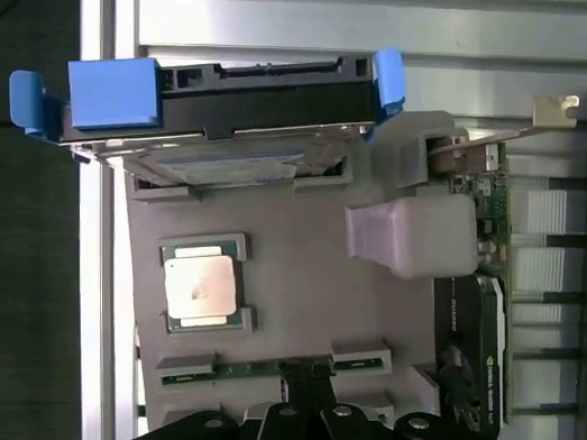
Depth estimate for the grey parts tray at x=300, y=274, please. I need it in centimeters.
Its depth is about 28.6 cm.
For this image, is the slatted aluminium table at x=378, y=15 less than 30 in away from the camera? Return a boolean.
True
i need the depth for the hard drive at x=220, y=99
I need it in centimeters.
13.9 cm.
